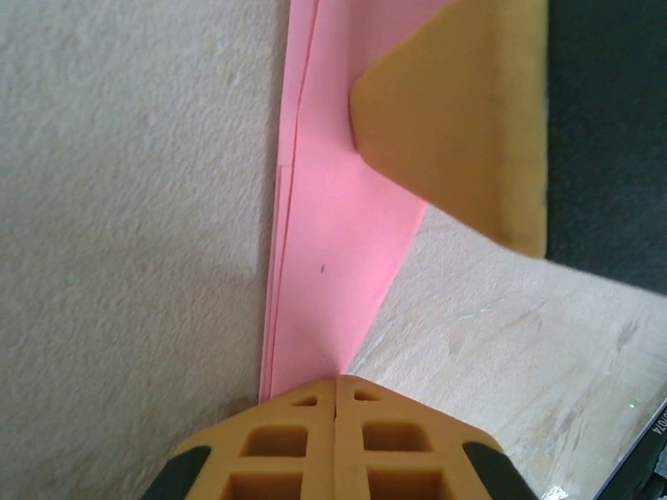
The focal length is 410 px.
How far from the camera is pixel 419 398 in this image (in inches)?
4.60

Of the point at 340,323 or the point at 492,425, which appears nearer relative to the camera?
the point at 340,323

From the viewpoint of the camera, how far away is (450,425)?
6.8 centimetres

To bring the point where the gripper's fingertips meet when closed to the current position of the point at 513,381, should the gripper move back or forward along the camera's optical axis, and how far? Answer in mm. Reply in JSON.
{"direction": "forward", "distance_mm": 55}

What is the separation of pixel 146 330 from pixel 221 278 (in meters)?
0.015

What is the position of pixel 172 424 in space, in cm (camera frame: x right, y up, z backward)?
(-2.9, -3.3, -7.4)

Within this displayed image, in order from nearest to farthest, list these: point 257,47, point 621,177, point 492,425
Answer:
point 621,177
point 257,47
point 492,425

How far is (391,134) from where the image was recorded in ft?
0.218

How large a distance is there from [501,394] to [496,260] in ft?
0.188

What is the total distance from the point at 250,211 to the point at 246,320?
0.069ft

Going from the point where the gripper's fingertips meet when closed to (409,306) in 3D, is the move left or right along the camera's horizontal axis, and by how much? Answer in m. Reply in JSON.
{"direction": "right", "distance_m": 0.019}

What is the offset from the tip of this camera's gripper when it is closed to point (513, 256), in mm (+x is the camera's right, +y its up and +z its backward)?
(55, 31, -30)

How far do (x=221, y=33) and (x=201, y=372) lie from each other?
57 mm

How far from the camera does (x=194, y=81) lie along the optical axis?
0.198 ft

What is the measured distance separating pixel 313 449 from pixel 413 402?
23 millimetres

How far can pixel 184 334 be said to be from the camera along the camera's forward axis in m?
0.071

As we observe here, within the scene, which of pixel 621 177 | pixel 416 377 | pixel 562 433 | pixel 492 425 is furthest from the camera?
pixel 562 433

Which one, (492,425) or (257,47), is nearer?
(257,47)

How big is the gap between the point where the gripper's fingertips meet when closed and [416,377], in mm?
30

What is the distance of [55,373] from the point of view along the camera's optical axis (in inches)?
2.39

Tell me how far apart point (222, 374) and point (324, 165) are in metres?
0.044

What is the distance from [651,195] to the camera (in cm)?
4.3

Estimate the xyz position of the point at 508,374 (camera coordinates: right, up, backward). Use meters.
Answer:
(0.064, -0.045, -0.144)

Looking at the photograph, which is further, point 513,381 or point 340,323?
point 513,381

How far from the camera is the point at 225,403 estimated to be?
0.261 feet

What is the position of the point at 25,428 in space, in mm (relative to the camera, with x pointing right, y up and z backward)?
(-46, -27, -61)

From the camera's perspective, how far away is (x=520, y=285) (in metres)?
0.131
